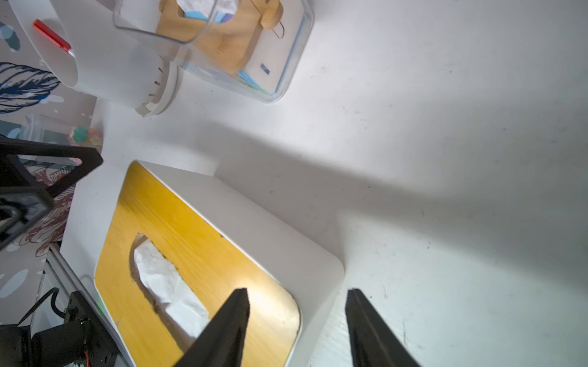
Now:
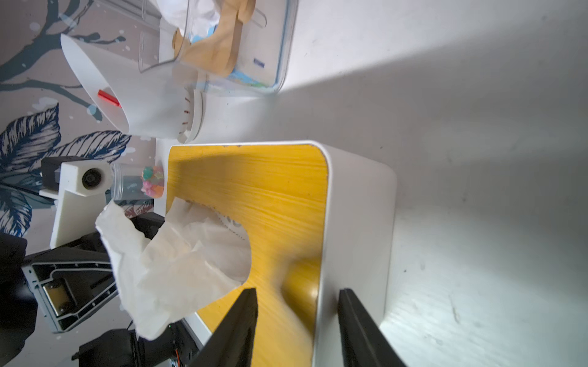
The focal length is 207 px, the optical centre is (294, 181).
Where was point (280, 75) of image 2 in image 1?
[281, 86]
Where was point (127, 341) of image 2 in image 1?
[17, 343]
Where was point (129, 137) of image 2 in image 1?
[57, 83]
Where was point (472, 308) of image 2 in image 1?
[418, 333]
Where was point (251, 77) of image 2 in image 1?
[254, 80]
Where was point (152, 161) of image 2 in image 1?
[86, 120]
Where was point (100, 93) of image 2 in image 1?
[37, 24]
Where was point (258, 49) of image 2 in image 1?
[267, 56]
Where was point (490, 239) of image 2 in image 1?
[440, 282]
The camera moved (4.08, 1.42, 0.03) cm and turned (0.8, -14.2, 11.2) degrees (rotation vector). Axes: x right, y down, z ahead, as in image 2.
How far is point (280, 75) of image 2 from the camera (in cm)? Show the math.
In image 1: (281, 86)
Lens distortion: small, but non-square pixels can throw off triangulation
Estimated depth: about 23.6 cm
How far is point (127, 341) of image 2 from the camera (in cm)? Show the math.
In image 1: (17, 343)
Lens distortion: small, but non-square pixels can throw off triangulation
Estimated depth: about 39.2 cm
